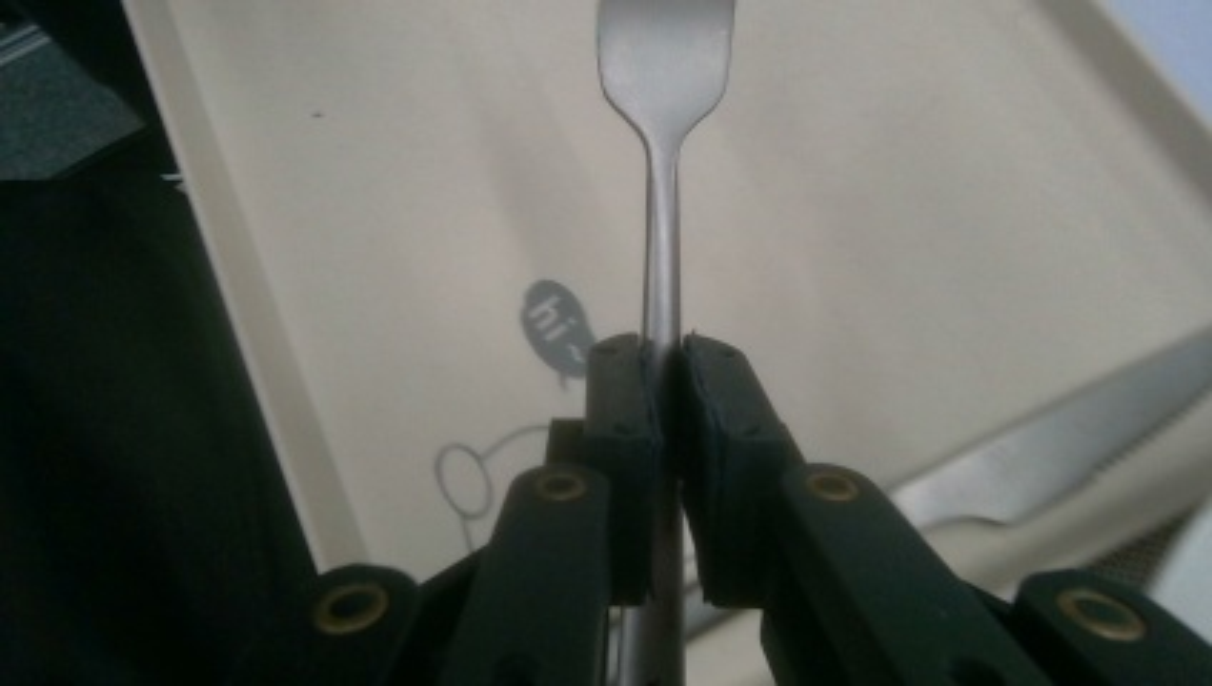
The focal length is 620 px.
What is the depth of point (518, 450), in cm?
17.5
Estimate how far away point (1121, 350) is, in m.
0.165
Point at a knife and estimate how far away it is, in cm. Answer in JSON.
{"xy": [1030, 441], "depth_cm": 15.9}
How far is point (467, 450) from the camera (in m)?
0.176
